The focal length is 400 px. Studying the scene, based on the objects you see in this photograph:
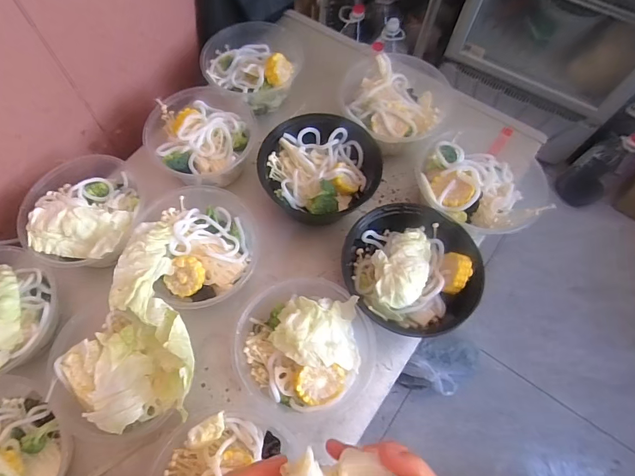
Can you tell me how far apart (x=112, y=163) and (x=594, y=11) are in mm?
1681

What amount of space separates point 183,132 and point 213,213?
131 mm

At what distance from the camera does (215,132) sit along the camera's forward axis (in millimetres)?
581

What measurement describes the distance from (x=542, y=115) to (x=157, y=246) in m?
1.647

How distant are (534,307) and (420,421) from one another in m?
0.584

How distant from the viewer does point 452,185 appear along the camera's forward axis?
0.567 m

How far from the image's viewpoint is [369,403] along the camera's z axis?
0.500m

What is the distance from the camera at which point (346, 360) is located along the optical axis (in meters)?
0.451

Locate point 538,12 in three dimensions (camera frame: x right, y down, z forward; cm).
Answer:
(81.5, -84.0, 157.1)

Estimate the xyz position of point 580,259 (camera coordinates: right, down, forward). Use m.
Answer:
(0.928, 0.077, 1.519)

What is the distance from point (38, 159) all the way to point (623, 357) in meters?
1.693

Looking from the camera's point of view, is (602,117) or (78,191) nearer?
(78,191)

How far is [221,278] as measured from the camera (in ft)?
1.645

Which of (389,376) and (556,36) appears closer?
(389,376)

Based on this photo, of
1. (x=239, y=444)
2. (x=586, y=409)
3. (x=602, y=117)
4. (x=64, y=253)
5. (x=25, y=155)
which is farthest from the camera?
(x=602, y=117)

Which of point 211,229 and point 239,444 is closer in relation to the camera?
point 239,444

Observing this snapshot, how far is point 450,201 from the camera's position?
0.564m

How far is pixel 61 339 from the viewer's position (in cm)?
43.9

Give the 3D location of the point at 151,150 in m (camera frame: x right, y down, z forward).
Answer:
(-0.245, -0.130, 0.566)

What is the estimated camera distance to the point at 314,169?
56.3 cm

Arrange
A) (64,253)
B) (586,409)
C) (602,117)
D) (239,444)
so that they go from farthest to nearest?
1. (602,117)
2. (586,409)
3. (64,253)
4. (239,444)

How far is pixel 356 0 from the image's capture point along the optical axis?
188.6 centimetres

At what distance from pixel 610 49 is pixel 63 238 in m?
1.779
